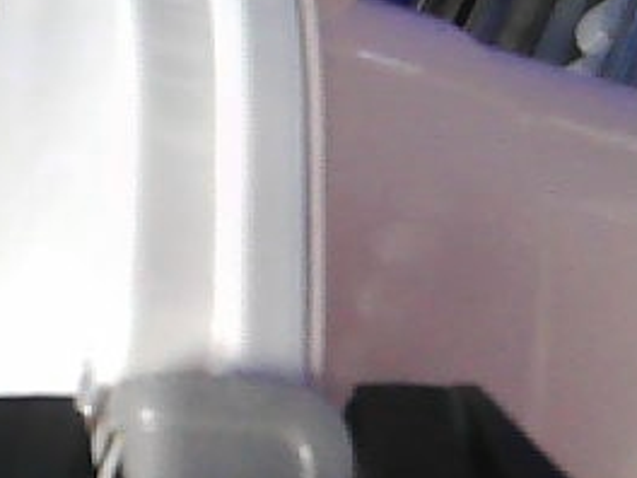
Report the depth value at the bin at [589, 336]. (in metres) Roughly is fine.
Roughly 0.15 metres.

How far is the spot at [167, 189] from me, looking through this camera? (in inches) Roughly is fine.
Roughly 4 inches.

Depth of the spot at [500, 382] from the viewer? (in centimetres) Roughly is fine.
Roughly 14 centimetres.

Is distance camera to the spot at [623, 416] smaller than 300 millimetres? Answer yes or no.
Yes.

